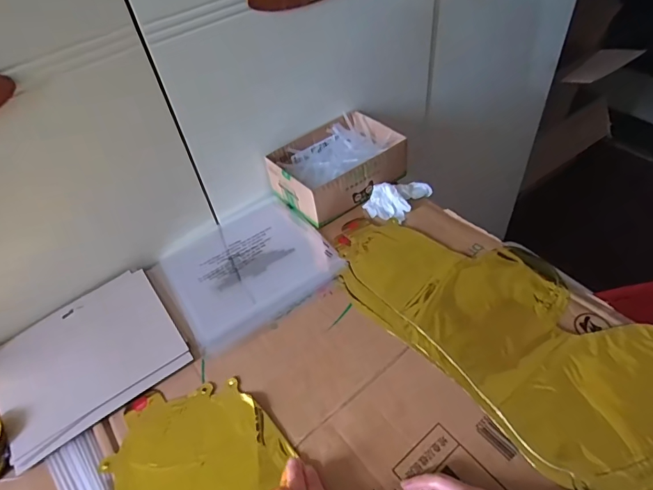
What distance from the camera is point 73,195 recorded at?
610mm

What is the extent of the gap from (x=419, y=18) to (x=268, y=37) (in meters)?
0.25

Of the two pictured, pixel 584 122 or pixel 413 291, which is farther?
pixel 584 122

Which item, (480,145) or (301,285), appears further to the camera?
(480,145)

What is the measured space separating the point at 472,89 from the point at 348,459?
1265 mm

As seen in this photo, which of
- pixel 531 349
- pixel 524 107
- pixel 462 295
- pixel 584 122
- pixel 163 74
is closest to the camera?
pixel 531 349

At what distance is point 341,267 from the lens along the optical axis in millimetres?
558

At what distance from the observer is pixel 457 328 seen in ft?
1.58

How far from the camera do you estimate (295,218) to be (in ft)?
2.12

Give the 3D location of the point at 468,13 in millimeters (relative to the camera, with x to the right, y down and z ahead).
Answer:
(424, -694, 1266)

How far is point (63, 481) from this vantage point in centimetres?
41.4

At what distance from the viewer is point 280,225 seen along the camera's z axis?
24.79 inches

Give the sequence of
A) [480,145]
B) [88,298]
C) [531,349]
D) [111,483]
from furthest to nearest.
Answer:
[480,145], [88,298], [531,349], [111,483]

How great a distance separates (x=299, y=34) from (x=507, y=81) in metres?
0.85

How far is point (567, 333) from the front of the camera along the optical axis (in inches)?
18.38

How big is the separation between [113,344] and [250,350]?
172 mm

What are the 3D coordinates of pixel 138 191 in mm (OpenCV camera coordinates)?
(-299, -86, 670)

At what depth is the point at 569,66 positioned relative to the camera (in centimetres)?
158.1

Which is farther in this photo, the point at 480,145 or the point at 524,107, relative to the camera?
the point at 480,145

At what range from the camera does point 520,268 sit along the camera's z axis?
20.70 inches

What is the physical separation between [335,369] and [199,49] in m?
0.53

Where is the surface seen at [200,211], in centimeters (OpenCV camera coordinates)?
(-22.0, -5.9, 73.9)

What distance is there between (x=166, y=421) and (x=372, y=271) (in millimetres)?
293
